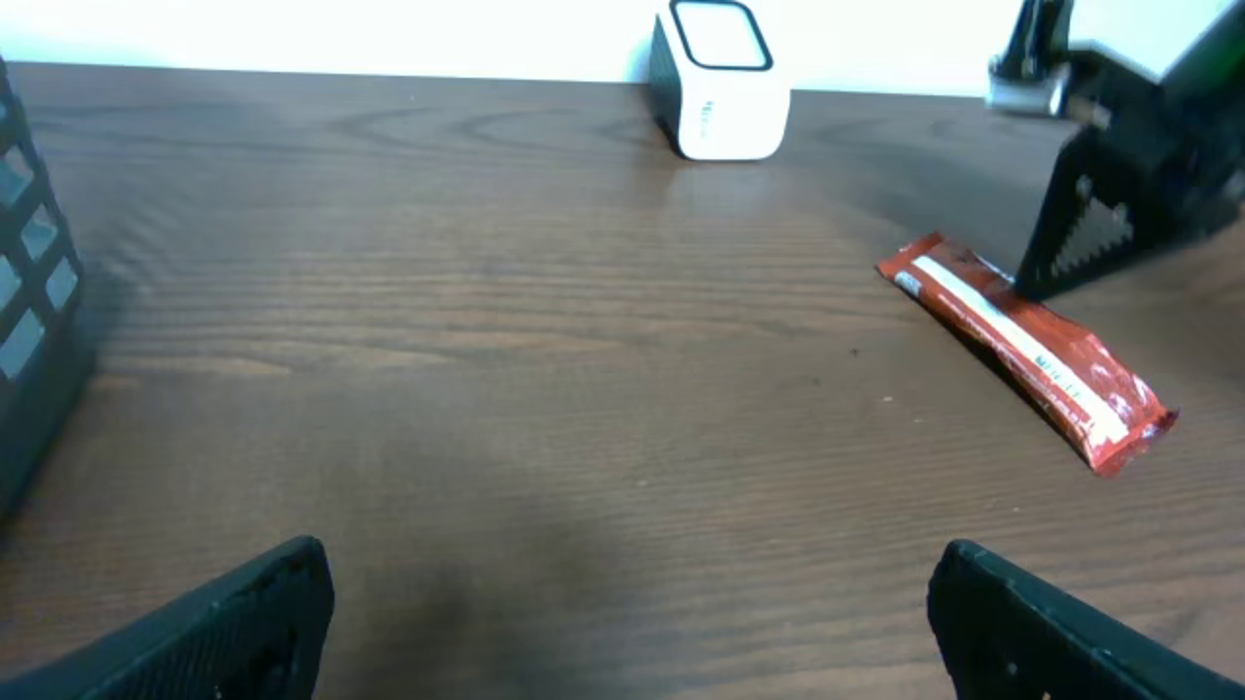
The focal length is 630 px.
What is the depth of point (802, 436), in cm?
30.3
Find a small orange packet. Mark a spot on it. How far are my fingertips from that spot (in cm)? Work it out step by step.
Where the fingertips would meet: pixel (620, 576), depth ≈ 9.5 cm
Small orange packet: pixel (1103, 409), depth ≈ 32.2 cm
Forward = object depth - fingertip depth = 32.2 - 9.5 = 22.7 cm
Right of the fingertips ≈ 24.7 cm
Down from the fingertips ≈ -0.4 cm
Total distance = √(forward² + right² + down²) = √(22.7² + 24.7² + (-0.4)²) = 33.5 cm
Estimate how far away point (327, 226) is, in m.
0.371
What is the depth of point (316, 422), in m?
0.271
